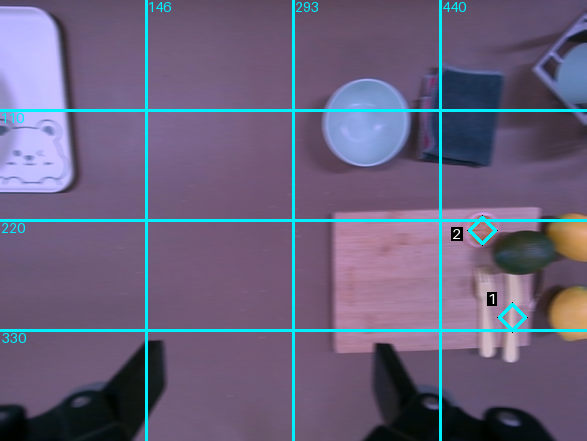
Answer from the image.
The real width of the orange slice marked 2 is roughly 2.3 in.
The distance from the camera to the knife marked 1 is 22.9 in.
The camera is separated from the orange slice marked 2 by 22.0 in.
